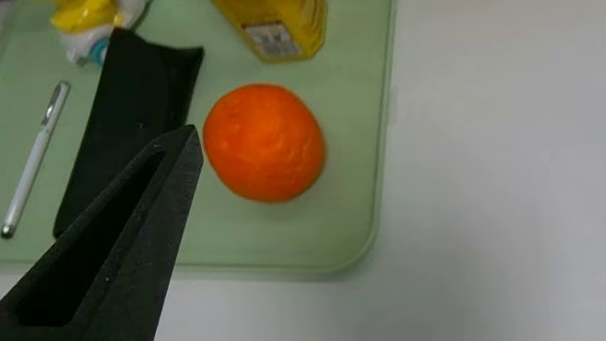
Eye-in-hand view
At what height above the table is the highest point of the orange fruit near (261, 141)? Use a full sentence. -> Measured up from the table, the highest point of the orange fruit near (261, 141) is at 3.0 in.
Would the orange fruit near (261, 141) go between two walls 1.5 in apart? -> No.
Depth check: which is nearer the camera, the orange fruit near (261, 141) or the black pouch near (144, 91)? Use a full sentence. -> Between the orange fruit near (261, 141) and the black pouch near (144, 91), the lens is nearest to the orange fruit.
